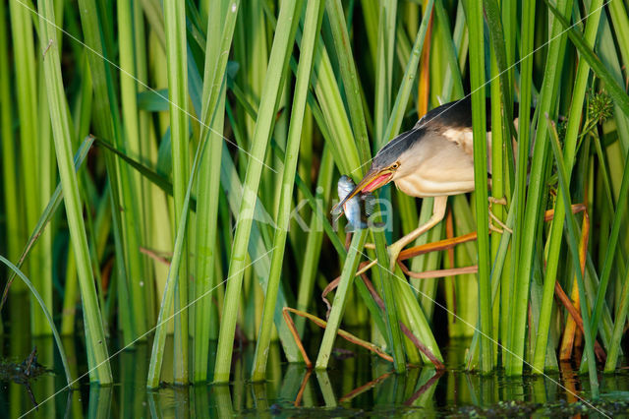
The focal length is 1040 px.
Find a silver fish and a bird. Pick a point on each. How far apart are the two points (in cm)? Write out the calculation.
Silver fish: pixel (355, 206), depth: about 80.6 cm
Bird: pixel (428, 163), depth: about 81.6 cm
Offset in the image plane: about 6.7 cm
Depth offset = 81.6 - 80.6 = 1.0 cm
Total distance = sqrt(offset in the image plane^2 + depth offset^2) = sqrt(6.7^2 + 1.0^2) = 6.8 cm
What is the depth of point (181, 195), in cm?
75.3
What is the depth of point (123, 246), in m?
0.94
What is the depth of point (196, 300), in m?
0.77
